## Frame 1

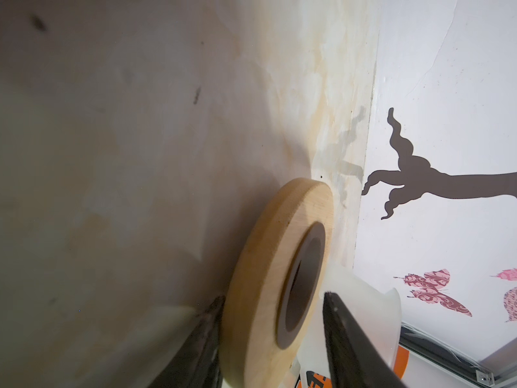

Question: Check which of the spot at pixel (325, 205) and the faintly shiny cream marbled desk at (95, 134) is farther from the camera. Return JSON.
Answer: {"result": "spot at pixel (325, 205)"}

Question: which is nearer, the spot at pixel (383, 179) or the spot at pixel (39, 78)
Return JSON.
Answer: {"result": "spot at pixel (39, 78)"}

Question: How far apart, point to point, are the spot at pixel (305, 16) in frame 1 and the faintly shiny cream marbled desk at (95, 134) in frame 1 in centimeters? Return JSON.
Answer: {"result_cm": 10.9}

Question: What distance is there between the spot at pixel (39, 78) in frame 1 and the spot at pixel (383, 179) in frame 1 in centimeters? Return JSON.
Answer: {"result_cm": 47.8}

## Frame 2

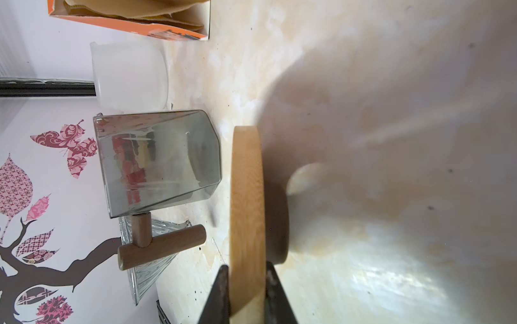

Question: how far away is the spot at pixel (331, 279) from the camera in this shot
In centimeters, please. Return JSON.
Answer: {"result_cm": 12.5}

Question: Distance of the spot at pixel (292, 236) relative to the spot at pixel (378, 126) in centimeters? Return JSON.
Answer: {"result_cm": 8.4}

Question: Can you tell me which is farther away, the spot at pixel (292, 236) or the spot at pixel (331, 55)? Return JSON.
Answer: {"result": "spot at pixel (292, 236)"}

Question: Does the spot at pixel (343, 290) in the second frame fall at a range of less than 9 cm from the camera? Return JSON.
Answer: {"result": false}

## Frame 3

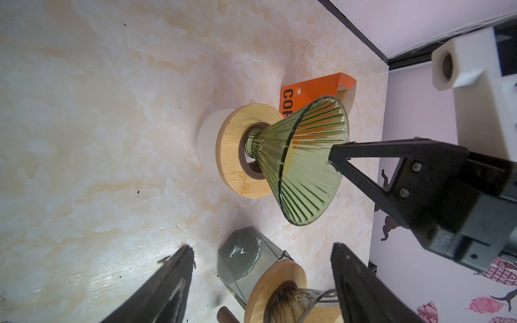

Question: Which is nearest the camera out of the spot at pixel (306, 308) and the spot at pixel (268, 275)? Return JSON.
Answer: {"result": "spot at pixel (306, 308)"}

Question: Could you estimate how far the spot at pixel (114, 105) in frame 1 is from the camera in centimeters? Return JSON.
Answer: {"result_cm": 5.1}

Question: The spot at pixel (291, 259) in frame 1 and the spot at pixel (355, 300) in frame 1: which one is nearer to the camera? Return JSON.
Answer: {"result": "spot at pixel (291, 259) in frame 1"}

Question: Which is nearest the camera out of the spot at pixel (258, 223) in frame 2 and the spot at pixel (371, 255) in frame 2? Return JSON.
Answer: {"result": "spot at pixel (258, 223) in frame 2"}

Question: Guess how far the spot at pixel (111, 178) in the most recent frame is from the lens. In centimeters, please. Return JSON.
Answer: {"result_cm": 20.1}

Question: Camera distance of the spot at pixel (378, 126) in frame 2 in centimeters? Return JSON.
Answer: {"result_cm": 9.1}

